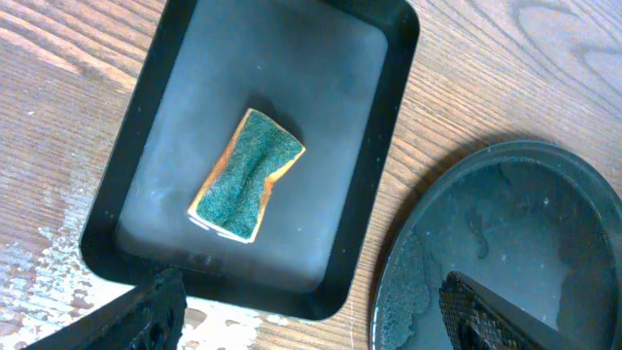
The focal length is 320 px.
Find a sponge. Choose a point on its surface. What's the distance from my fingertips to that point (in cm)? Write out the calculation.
Where the fingertips would meet: pixel (311, 287), depth ≈ 9.5 cm
Sponge: pixel (264, 150), depth ≈ 23.7 cm
Ahead = object depth − fingertip depth = 23.7 − 9.5 = 14.2 cm
Right of the fingertips ≈ -3.6 cm
Down from the fingertips ≈ -5.3 cm
Distance = √(ahead² + right² + down²) = √(14.2² + (-3.6)² + (-5.3)²) = 15.6 cm
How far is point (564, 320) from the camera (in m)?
0.359
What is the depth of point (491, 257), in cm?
33.1
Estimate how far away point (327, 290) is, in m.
0.272
